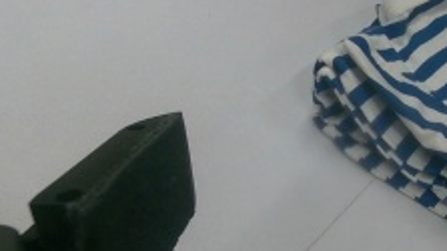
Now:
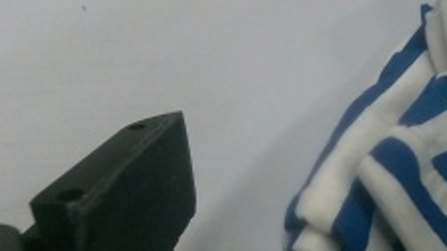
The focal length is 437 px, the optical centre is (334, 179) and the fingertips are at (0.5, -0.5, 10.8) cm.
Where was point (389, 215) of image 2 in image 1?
[358, 63]
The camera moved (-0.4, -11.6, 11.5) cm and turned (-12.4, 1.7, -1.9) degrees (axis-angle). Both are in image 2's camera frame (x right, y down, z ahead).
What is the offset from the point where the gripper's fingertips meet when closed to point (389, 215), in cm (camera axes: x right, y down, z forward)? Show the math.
Match in image 1: (358, 63)
Lens distortion: small
With the camera's turn undone = (358, 63) rotated by (12.4, -1.7, 1.9) degrees = (352, -45)
Parallax in y = -45 − 215 = -260 px
Pixels from centre = -45 − 179 = -224 px
Depth = (focal length × move down − pixels from centre × move ahead) ÷ parallax = (437 × (-11.6) − (-224) × 11.5) ÷ (-260) = (-5069.2 − (-2576)) ÷ (-260) = -2493.2 ÷ (-260) = 9.6 cm
Right of the camera = (x − centre x) × depth ÷ focal length = (389 − 334) × 9.6 ÷ 437 = 1.2 cm
Down from the camera = (y − centre y) × depth ÷ focal length = (215 − 179) × 9.6 ÷ 437 = 0.8 cm
From the fingertips = (right, down, depth) − fingertips = (1.2, 0.8, 9.6) − (0.5, -0.5, 10.8) = (0.7, 1.3, -1.2) cm
Is that point where the fingertips would close? yes
